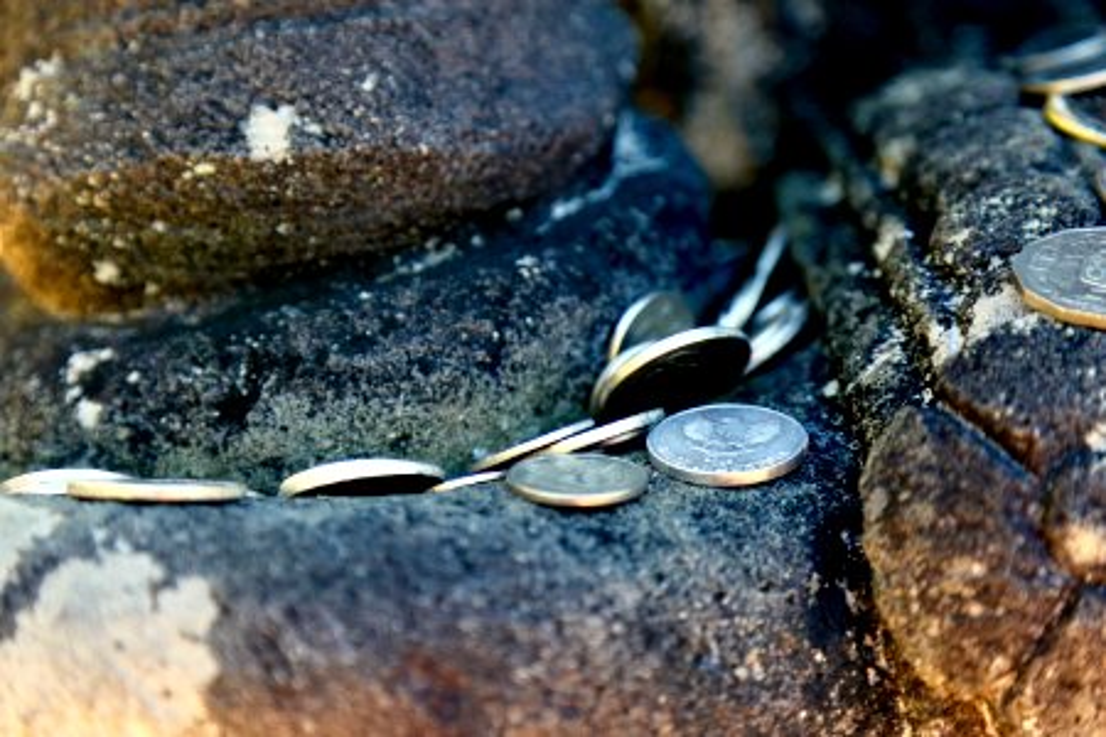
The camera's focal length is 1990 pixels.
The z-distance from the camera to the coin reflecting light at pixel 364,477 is 29.8 cm.
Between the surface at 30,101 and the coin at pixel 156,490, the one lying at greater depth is the surface at 30,101.
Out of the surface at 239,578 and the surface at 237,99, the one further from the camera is the surface at 237,99.
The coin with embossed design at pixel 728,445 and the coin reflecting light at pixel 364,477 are 5.5 cm apart.
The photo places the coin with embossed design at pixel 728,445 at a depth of 30.1 cm.
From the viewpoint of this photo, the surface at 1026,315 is 28.9 cm away.
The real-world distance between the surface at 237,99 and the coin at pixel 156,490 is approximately 7.2 cm.
